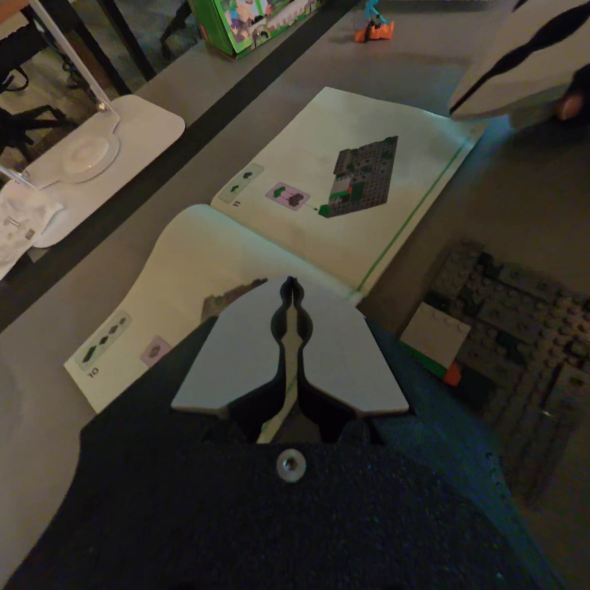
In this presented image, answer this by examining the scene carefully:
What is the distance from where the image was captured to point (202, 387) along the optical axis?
2.69 inches

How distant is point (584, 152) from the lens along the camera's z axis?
199mm

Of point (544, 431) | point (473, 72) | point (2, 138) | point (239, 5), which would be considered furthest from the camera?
point (2, 138)

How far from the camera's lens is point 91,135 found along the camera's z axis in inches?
13.07

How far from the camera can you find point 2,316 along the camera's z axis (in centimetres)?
24.5

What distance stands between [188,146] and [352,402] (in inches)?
13.32

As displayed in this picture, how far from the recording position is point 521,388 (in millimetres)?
145

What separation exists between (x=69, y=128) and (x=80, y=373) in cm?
237.1

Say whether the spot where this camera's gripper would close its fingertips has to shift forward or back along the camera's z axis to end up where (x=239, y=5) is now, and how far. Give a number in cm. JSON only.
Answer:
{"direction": "forward", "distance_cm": 16.7}

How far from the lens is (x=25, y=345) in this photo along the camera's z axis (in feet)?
0.74

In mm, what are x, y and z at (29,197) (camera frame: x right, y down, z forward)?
(-326, -119, 303)

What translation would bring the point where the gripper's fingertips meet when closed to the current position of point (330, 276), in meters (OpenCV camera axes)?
(0.028, -0.005, 0.047)

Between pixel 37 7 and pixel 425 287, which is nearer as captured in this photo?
pixel 425 287

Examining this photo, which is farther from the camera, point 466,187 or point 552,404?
point 466,187

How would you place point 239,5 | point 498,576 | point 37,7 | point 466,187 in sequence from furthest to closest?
point 239,5
point 37,7
point 466,187
point 498,576

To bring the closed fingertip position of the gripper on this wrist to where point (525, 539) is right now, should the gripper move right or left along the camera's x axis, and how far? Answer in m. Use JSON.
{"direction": "right", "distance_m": 0.042}

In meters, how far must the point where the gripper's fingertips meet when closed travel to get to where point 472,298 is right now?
0.13

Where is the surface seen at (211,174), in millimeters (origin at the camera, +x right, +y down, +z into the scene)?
(-91, -131, 269)

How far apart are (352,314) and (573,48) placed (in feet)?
0.64

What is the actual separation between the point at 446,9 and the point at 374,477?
495 mm

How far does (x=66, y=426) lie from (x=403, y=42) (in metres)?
0.52

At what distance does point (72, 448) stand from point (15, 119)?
7.505 feet

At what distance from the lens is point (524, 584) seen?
37 mm

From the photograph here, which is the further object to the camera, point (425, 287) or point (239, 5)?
point (239, 5)

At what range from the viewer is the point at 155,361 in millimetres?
198

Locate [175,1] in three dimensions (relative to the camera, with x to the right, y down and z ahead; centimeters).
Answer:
(-109.3, -268.1, 226.0)

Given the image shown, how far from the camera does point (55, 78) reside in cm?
205.6
